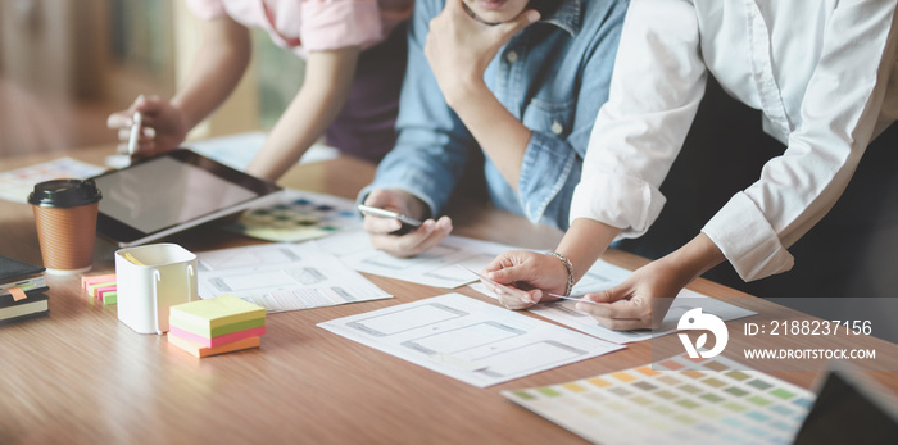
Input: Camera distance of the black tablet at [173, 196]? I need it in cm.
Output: Approx. 162 centimetres.
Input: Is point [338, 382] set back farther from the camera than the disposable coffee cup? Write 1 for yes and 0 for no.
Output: 0
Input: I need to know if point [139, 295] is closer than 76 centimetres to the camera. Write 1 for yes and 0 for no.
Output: 0
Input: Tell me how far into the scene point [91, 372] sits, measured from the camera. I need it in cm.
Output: Approx. 120 centimetres.
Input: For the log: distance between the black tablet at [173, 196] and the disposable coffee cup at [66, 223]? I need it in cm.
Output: Approx. 21 centimetres.
